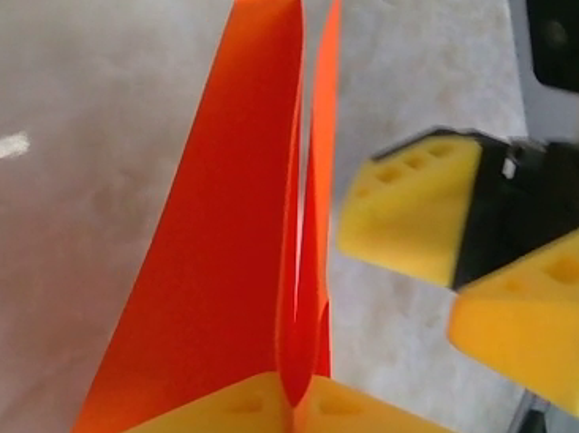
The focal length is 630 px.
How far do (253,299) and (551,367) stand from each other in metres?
0.070

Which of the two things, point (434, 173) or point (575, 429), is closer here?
point (434, 173)

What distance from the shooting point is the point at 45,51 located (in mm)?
165

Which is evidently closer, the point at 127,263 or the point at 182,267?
the point at 182,267

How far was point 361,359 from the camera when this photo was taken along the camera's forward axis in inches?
11.72

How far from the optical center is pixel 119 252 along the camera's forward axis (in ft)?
0.608

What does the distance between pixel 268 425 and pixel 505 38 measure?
492mm

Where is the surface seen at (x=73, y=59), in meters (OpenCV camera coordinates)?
(-0.061, -0.044, 0.172)

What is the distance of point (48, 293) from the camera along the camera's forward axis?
0.545 ft

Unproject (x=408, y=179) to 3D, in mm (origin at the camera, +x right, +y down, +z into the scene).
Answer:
(39, -12, 203)

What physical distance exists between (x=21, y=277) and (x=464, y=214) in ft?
0.467

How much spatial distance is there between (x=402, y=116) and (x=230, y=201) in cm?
23.3

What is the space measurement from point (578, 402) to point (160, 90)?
14.6 centimetres

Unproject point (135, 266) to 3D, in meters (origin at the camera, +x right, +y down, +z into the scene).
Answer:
(-0.047, 0.015, 0.190)

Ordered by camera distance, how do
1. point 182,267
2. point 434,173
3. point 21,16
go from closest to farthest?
point 182,267 < point 21,16 < point 434,173

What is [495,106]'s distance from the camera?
473 millimetres

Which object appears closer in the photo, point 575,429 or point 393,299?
point 393,299

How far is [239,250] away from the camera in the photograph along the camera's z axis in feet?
0.401

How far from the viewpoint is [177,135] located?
8.04 inches

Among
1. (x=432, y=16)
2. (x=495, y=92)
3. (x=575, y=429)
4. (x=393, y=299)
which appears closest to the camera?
(x=393, y=299)

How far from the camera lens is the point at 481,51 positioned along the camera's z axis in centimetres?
45.1

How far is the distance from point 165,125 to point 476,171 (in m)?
0.106

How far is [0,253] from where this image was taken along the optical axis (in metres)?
0.155
